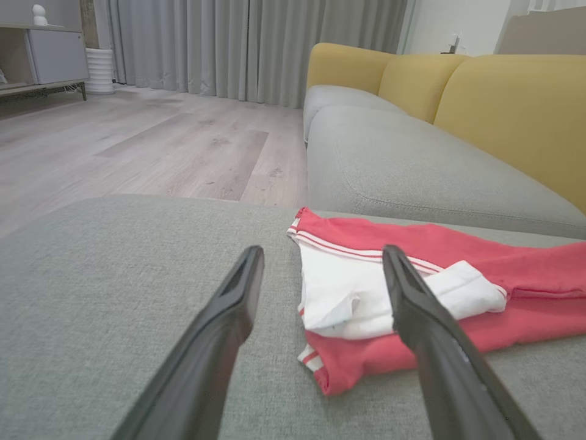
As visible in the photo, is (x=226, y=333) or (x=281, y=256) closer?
(x=226, y=333)

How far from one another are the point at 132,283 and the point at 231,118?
100.72 inches

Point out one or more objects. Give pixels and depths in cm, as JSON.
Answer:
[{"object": "garment", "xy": [481, 294], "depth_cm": 18.0}]

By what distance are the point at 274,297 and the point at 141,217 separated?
0.183 metres

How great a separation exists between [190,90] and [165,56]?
39.3 centimetres

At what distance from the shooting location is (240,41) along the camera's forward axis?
10.601 feet

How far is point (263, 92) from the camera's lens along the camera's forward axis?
3.455m

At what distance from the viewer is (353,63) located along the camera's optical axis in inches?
98.47

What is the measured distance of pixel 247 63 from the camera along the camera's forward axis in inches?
131.00

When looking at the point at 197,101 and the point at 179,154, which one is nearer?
the point at 179,154

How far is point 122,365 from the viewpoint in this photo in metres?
0.160

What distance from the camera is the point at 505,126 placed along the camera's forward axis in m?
0.932

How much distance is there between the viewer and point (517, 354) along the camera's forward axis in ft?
0.570

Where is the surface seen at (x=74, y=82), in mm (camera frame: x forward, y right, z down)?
(2317, -1596, -1006)

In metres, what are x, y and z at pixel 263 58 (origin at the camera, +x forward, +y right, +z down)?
(3.304, -0.313, -1.733)

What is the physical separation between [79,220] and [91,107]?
2538 millimetres

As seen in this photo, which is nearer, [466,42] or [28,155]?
[28,155]

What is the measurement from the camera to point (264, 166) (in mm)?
1592
